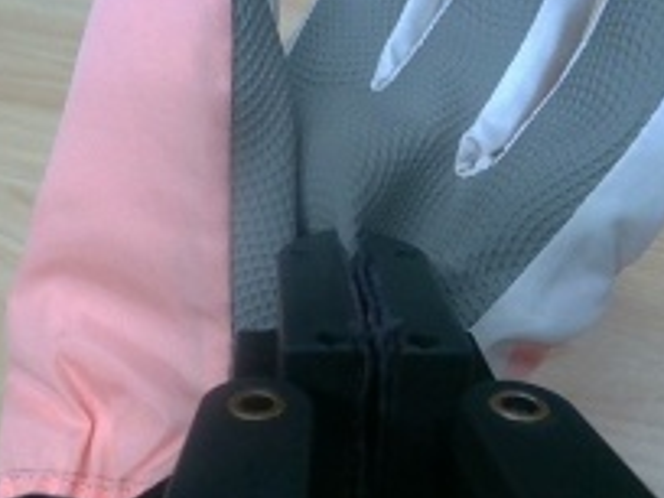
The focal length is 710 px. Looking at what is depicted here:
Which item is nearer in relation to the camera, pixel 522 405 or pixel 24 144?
pixel 522 405

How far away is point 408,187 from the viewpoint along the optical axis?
12.1 cm

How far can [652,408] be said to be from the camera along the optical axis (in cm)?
18.4

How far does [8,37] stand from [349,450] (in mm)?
277

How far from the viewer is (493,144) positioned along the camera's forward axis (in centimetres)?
12.1

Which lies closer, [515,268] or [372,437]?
[372,437]

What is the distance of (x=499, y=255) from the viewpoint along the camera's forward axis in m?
0.11

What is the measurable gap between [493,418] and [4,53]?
0.28m

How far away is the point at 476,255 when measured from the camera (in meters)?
0.11

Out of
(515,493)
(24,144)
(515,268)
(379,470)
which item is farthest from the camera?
(24,144)

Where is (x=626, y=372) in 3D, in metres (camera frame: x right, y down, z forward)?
(0.076, 0.032, 0.189)

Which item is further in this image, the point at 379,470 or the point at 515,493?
the point at 379,470

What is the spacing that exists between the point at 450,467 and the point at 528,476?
0.02 m

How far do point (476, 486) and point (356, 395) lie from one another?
17 mm

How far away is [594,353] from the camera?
0.19 metres

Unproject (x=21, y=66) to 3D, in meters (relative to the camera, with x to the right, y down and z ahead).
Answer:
(-0.127, -0.074, 0.280)

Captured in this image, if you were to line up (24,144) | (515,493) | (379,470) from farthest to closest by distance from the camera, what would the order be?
(24,144) → (379,470) → (515,493)

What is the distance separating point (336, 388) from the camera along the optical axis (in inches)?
3.09

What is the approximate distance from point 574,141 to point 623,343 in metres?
0.10

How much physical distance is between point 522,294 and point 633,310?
0.11m

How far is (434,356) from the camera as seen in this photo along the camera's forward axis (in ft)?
0.25

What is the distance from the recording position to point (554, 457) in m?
0.07

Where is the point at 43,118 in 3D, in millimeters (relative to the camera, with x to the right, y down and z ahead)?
(-110, -50, 263)
